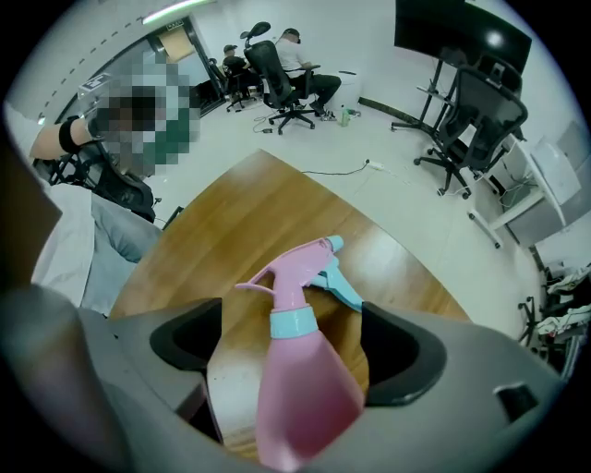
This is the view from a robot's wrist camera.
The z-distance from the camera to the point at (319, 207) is 15.9cm.
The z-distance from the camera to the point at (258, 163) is 20.8cm.
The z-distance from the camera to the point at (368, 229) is 14.6cm.
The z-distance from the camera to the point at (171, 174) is 174.7cm.
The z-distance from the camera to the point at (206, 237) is 16.8cm.
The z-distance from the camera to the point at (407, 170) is 104.2cm.
